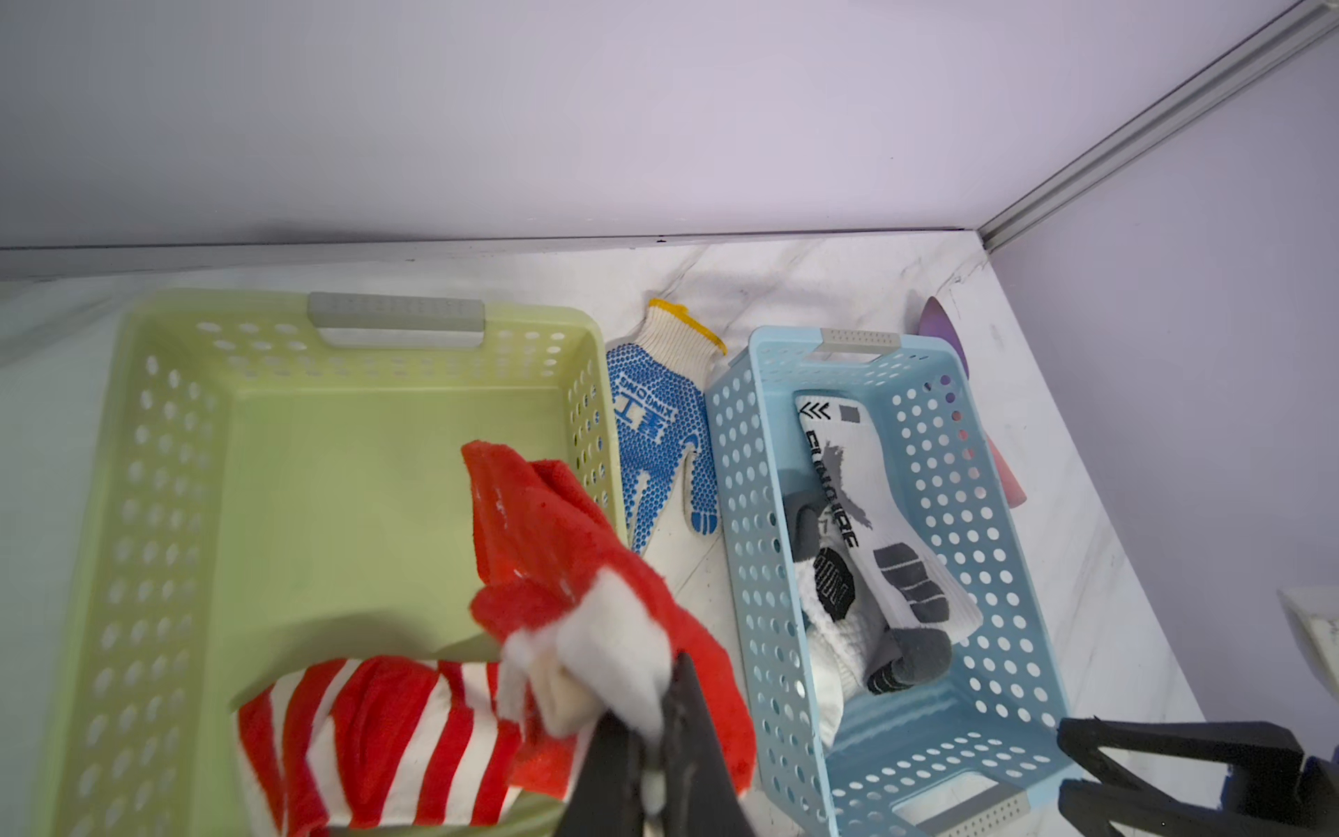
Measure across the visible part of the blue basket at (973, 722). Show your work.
True span ≈ 22.2 cm
Opposite edges: (734, 598), (1023, 559)
Span in the image = √((1023 − 734)² + (598 − 559)²) = 292 px
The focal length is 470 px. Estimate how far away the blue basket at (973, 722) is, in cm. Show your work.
Distance from the camera = focal length × true span ÷ span in the image = 470 × 22.2 ÷ 292 = 35.7 cm
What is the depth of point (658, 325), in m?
0.379
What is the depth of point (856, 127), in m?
0.387
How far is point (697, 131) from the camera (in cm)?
34.2
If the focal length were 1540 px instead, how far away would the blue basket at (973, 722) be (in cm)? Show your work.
Distance from the camera = focal length × true span ÷ span in the image = 1540 × 22.2 ÷ 292 = 117.1 cm
